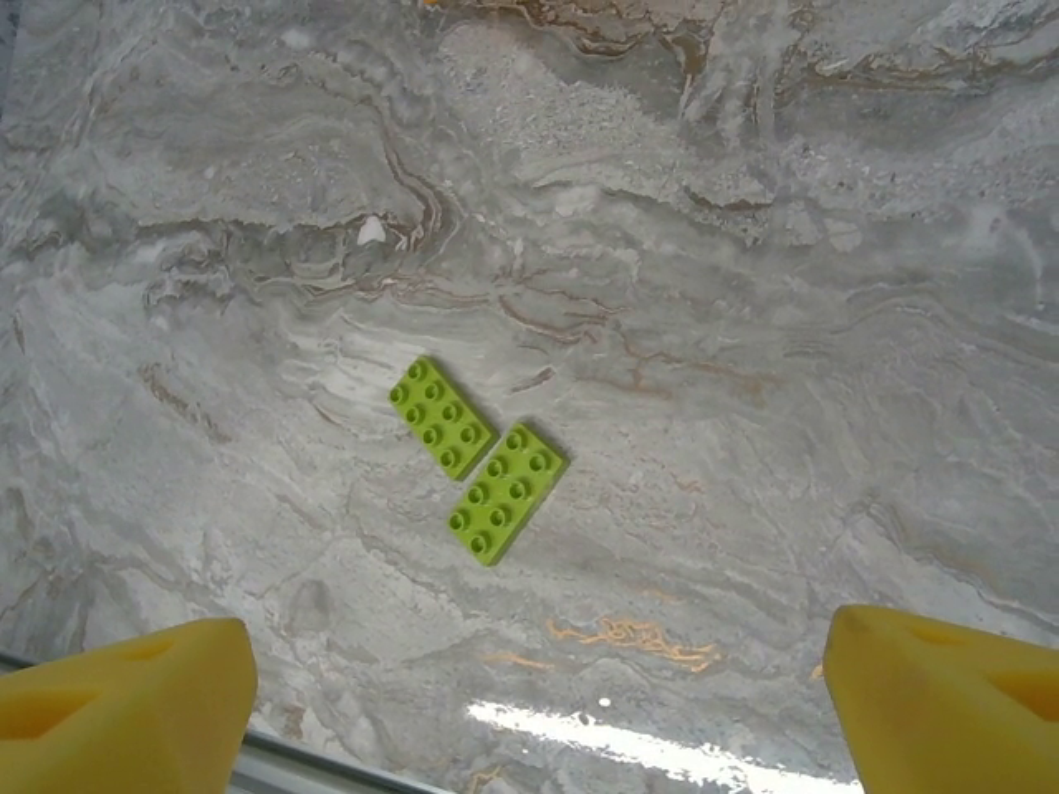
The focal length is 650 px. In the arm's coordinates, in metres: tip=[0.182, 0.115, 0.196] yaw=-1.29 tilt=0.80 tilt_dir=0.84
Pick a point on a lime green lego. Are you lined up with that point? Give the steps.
Lime green lego: pixel (498, 505)
Going straight down, the gripper lands at: (764, 572)
Error right in the picture: about -0.116 m
Error up in the picture: about 0.030 m
Picture right, in the arm's axes = (cos(yaw), sin(yaw)) = (cos(-1.29), sin(-1.29)) = (0.277, -0.961)
Picture up, in the arm's axes = (-sin(yaw), cos(yaw)) = (0.961, 0.277)
Move = error right * picture right + error up * picture up = -0.116 * (0.277, -0.961) + 0.030 * (0.961, 0.277) = (-0.003, 0.120) m
Goal = tip + move = (0.182, 0.115) + (-0.003, 0.120) = (0.179, 0.235) m
Length of the move = sqrt((-0.003)^2 + 0.120^2) = 0.120 m
Lined up (within 0.02 m)? 0.120 >= 0.02, so no
